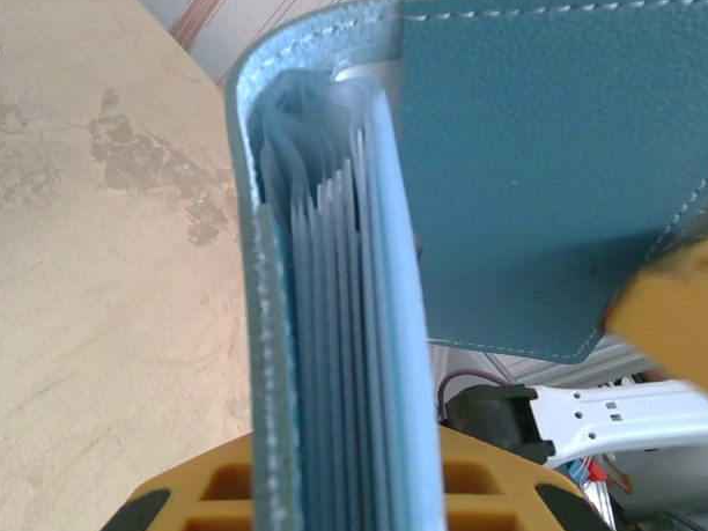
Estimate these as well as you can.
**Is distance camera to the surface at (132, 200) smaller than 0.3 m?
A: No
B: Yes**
A

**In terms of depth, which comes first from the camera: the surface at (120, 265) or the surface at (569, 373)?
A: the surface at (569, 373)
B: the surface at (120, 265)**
B

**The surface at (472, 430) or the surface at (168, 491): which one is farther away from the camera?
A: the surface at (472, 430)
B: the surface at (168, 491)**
A

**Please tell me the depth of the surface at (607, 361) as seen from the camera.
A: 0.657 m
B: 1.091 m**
A

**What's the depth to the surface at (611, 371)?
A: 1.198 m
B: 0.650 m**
B

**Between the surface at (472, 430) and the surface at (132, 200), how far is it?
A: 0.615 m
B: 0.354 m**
B

